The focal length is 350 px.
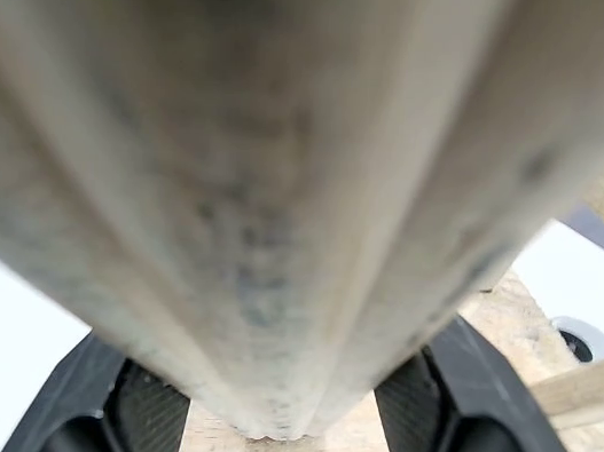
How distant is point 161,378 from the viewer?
0.066m

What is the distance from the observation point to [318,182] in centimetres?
3.9

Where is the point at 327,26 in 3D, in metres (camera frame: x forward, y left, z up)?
(0.031, -0.002, 0.017)

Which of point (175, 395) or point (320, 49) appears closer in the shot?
point (320, 49)

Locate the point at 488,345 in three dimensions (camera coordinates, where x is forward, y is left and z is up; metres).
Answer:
(0.066, -0.035, -0.022)

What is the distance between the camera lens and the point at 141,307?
51 millimetres

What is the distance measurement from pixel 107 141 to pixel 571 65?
4.4 cm

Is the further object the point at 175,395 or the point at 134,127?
the point at 175,395

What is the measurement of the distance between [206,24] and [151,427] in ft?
0.225

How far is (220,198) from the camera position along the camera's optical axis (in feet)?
0.130

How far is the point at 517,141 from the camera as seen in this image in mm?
36

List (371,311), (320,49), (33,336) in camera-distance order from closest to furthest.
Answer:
1. (320,49)
2. (371,311)
3. (33,336)

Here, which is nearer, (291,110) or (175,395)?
(291,110)

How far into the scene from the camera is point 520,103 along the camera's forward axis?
0.034 m

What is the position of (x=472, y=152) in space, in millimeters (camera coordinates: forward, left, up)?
(38, -18, 8)

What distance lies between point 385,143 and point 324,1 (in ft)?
0.047

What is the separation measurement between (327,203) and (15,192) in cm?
3.4

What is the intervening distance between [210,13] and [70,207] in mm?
26

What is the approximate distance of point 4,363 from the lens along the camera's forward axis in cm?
18.4

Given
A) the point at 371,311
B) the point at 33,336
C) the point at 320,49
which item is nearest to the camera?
the point at 320,49

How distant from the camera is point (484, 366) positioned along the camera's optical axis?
0.203 feet

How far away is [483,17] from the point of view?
0.098 feet
